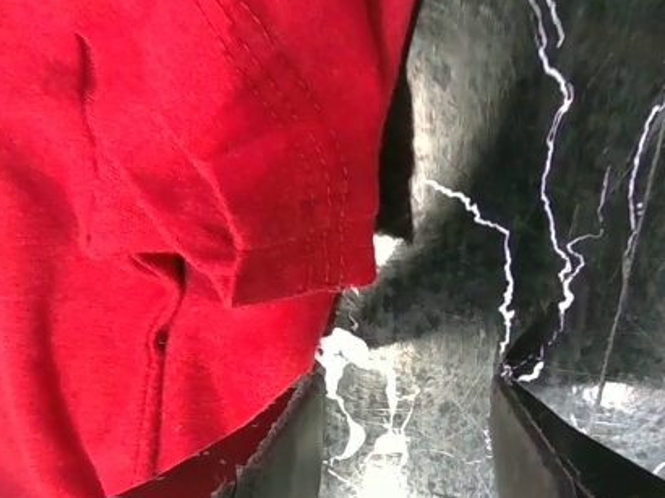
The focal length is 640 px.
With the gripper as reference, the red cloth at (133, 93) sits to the left.
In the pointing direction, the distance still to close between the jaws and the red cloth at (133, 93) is 3 cm.
